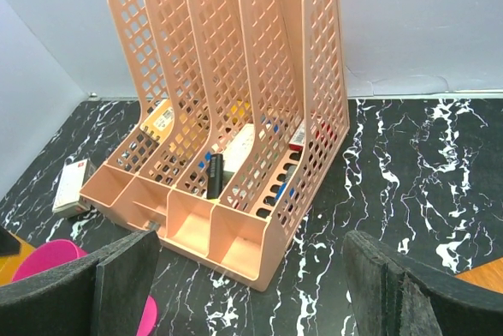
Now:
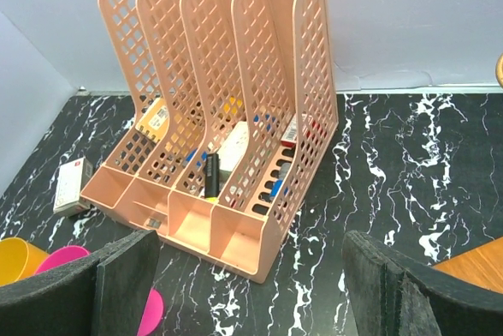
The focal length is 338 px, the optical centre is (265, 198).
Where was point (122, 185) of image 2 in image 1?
[122, 184]
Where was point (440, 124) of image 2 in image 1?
[457, 129]
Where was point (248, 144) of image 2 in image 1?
[253, 144]
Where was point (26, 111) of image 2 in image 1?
[35, 114]
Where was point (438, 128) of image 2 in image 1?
[456, 133]
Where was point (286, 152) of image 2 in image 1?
[293, 156]
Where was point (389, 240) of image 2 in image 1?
[403, 248]
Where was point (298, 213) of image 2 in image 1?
[305, 219]
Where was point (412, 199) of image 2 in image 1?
[428, 205]
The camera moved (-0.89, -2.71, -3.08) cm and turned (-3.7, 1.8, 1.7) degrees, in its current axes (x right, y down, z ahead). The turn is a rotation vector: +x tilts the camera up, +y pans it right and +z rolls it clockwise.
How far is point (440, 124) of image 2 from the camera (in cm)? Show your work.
Match in image 1: (457, 129)
Lens distortion: small
With the camera's turn undone = (457, 129) rotated by (3.7, -1.8, -1.7) degrees = (444, 102)
Parallax in y = 102 - 124 = -22 px
Pixels from centre = 102 - 198 = -96 px
Depth = (focal length * move down - pixels from centre * move ahead) / parallax = (338 * (-2.71) - (-96) * (-3.08)) / (-22) = (-915.98 - 295.68) / (-22) = -1211.66 / (-22) = 55.1 cm
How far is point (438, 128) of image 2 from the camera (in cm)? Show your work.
Match in image 1: (456, 133)
Lens distortion: small
With the camera's turn undone = (456, 133) rotated by (3.7, -1.8, -1.7) degrees = (443, 106)
Parallax in y = 106 - 128 = -22 px
Pixels from centre = 106 - 198 = -92 px
Depth = (focal length * move down - pixels from centre * move ahead) / parallax = (338 * (-2.71) - (-92) * (-3.08)) / (-22) = (-915.98 - 283.36) / (-22) = -1199.34 / (-22) = 54.5 cm
